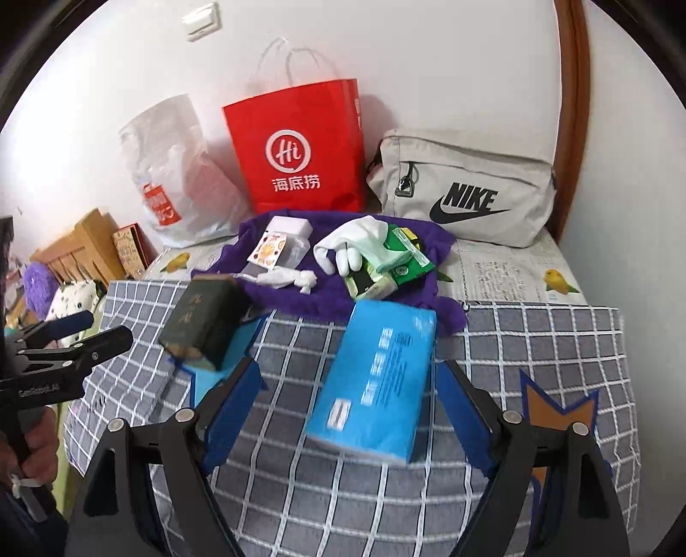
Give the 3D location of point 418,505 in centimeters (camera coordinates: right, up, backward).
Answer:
(6.1, -18.9, -16.9)

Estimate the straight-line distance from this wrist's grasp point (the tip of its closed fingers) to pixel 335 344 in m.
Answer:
0.189

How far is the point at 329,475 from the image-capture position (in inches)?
8.06

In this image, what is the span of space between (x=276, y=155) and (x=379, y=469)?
48.9 cm

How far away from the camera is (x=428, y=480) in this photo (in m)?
0.186

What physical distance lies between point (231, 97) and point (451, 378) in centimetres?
64.4

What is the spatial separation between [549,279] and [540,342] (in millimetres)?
149

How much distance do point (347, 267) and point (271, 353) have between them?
151 millimetres

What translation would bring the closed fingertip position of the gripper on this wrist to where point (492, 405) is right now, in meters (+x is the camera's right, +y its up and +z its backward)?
(0.048, -0.002, 0.055)

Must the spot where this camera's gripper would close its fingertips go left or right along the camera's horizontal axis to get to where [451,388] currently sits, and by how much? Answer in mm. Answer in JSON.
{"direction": "right", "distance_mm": 39}

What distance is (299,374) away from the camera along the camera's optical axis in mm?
289

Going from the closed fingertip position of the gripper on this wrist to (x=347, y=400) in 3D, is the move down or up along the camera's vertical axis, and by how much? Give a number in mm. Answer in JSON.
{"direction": "down", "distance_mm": 54}

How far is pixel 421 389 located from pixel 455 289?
195 mm

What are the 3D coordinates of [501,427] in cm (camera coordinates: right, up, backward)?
(4.8, -4.3, -6.5)

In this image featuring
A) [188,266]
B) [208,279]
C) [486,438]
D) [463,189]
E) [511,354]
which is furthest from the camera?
[188,266]

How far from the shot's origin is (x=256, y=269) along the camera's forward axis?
0.400m

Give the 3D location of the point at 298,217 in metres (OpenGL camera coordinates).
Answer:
(-0.096, 0.142, -0.488)

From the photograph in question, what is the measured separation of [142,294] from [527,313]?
0.651 meters

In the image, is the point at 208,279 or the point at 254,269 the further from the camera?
the point at 254,269

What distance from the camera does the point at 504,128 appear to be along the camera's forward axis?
1.384ft

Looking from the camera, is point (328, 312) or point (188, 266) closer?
point (328, 312)

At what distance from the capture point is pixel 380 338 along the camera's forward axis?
24.5 centimetres

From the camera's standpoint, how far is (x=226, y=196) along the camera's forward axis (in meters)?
0.474

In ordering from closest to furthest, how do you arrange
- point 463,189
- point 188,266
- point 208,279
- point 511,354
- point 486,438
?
point 486,438
point 511,354
point 208,279
point 463,189
point 188,266

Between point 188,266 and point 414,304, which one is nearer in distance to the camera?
point 414,304

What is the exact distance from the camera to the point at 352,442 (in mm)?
181

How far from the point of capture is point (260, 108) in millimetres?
353
